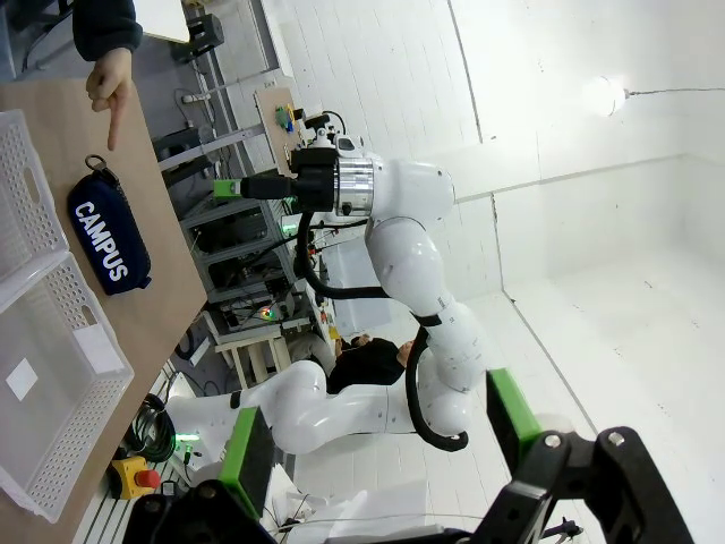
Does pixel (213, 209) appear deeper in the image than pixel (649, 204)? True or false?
False.
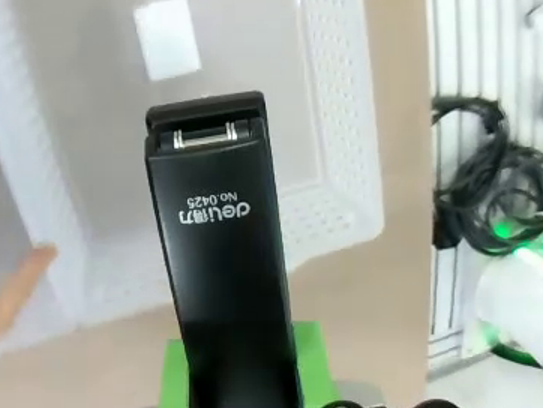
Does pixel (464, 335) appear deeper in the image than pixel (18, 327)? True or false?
True.
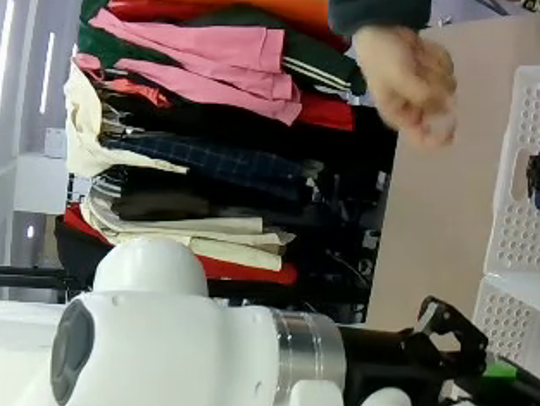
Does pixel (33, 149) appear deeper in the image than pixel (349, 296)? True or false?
True.
